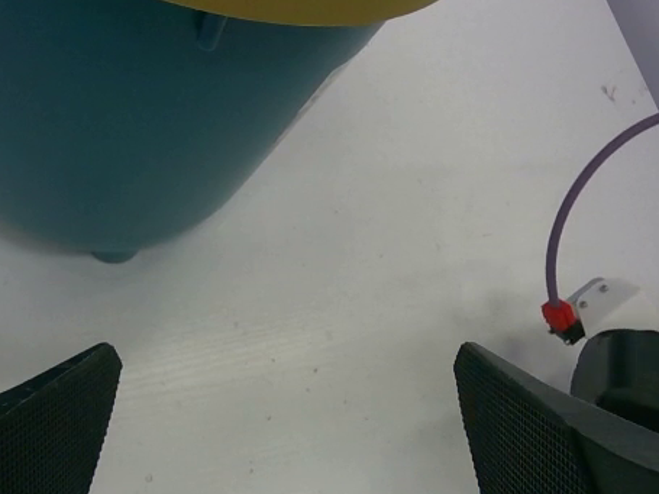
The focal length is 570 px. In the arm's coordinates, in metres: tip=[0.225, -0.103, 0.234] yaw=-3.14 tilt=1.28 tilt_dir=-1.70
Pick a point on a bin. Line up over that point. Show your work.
Bin: pixel (103, 81)
Going straight down, the gripper lands at: (135, 463)
Offset right in the image ≈ -0.056 m
Offset up in the image ≈ 0.092 m
Image right, in the arm's axes = (cos(yaw), sin(yaw)) = (cos(-3.14), sin(-3.14)) = (-1.000, -0.002)
Image up, in the arm's axes = (-sin(yaw), cos(yaw)) = (0.002, -1.000)
Move = offset right · image right + offset up · image up = -0.056 · (-1.000, -0.002) + 0.092 · (0.002, -1.000) = (0.056, -0.092) m
Goal = tip + move = (0.225, -0.103) + (0.056, -0.092) = (0.281, -0.195) m
Distance to move = √(0.056² + (-0.092)²) = 0.108 m
Lined up before the move (within 0.02 m)? 0.108 ≥ 0.02, so no
